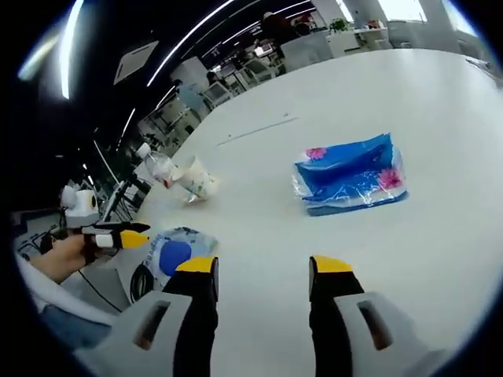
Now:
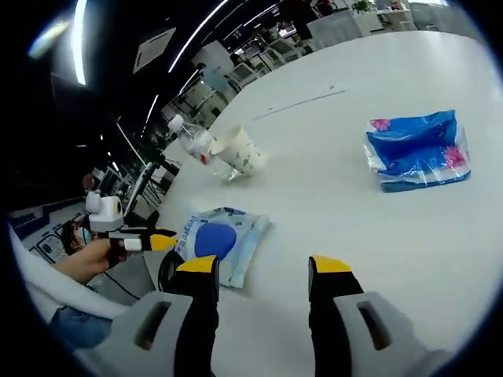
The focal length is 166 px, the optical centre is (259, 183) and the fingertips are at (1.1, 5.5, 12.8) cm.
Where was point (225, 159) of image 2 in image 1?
[184, 184]
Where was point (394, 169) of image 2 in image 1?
[321, 195]
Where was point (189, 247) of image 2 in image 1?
[155, 261]
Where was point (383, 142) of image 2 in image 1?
[310, 172]
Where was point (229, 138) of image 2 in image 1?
[187, 167]
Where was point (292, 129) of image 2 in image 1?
[244, 157]
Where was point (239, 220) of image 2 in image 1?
[193, 238]
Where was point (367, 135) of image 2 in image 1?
[296, 166]
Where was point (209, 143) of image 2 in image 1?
[170, 170]
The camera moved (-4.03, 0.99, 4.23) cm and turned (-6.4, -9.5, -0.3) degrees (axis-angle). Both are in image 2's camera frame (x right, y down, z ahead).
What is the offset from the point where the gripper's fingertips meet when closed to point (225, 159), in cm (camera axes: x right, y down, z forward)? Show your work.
Same point in image 1: (184, 184)
Lens distortion: too large to triangulate
Depth ≈ 27.8 cm
Right of the camera ≈ -5.8 cm
Down from the camera ≈ -4.2 cm
Offset = (right, down, depth) - fingertips = (-5.8, -4.2, 27.8) - (1.1, 5.5, 12.8) = (-6.9, -9.7, 15.0) cm
If I closed now, would that point be between the fingertips? no
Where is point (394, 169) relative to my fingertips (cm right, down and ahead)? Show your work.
Same point in image 1: (321, 195)
Lens distortion: too large to triangulate
Depth ≈ 13.5 cm
Right of the camera ≈ 14.4 cm
Down from the camera ≈ -1.5 cm
Offset = (right, down, depth) - fingertips = (14.4, -1.5, 13.5) - (1.1, 5.5, 12.8) = (13.3, -7.0, 0.7) cm
If I closed now, would that point be between the fingertips? no
